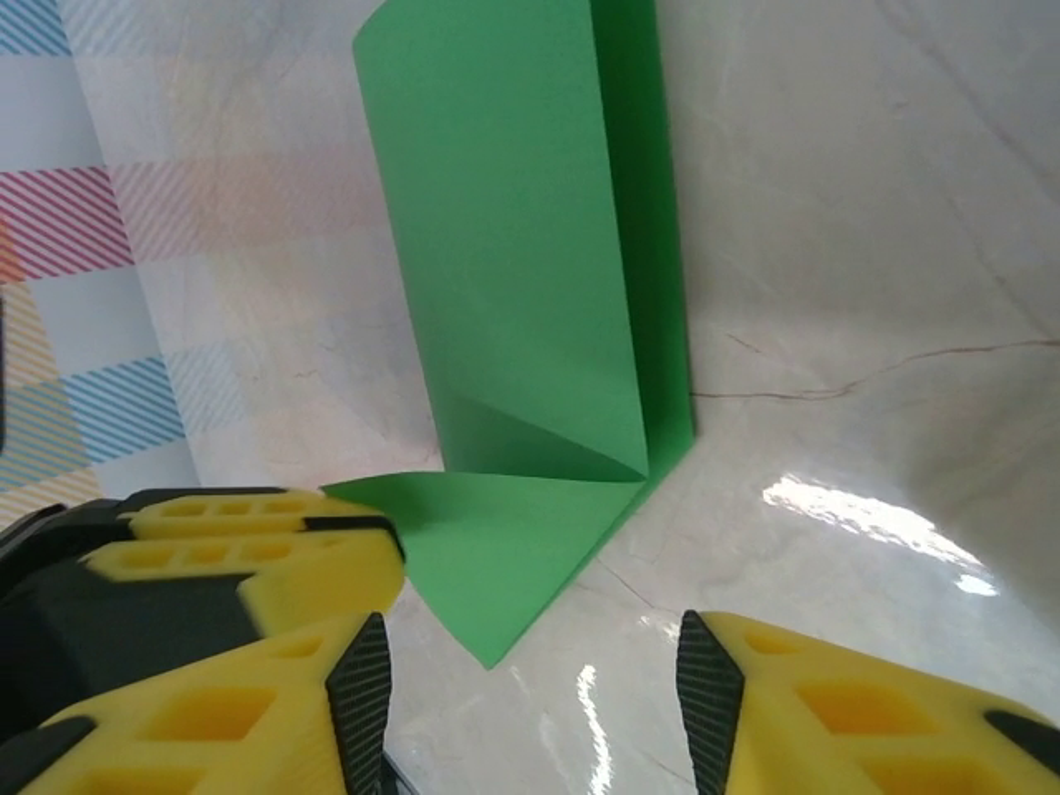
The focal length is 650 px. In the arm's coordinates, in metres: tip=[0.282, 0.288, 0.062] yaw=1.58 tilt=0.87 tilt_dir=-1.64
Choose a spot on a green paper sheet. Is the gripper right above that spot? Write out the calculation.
Green paper sheet: at (517, 111)
Spot straight below the gripper: (742, 510)
Offset right in the image ≈ -0.053 m
Offset up in the image ≈ 0.070 m
Image right, in the arm's axes = (cos(yaw), sin(yaw)) = (cos(1.58), sin(1.58)) = (-0.009, 1.000)
Image up, in the arm's axes = (-sin(yaw), cos(yaw)) = (-1.000, -0.009)
Move = offset right × image right + offset up × image up = -0.053 × (-0.009, 1.000) + 0.070 × (-1.000, -0.009) = (-0.070, -0.054) m
Target = tip + move = (0.282, 0.288) + (-0.070, -0.054) = (0.212, 0.234) m
Length of the move = √((-0.070)² + (-0.054)²) = 0.088 m
Lined up (within 0.02 m)? 0.088 ≥ 0.02, so no
